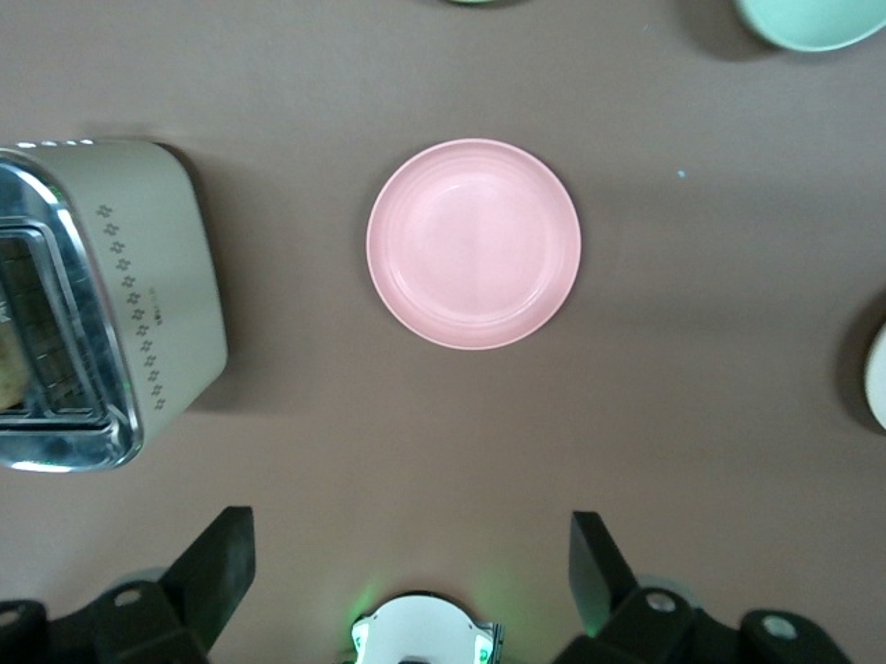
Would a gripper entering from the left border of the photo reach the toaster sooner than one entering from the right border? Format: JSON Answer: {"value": "yes"}
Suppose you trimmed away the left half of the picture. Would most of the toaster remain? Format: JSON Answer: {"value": "no"}
